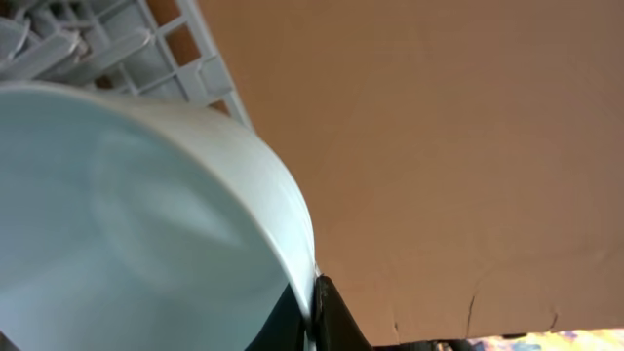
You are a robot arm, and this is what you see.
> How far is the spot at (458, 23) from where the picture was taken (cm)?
roughly 30.7 centimetres
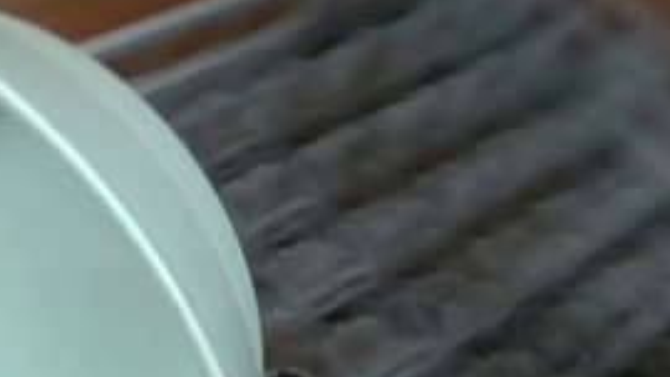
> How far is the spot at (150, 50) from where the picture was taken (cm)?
roughly 45.5 centimetres
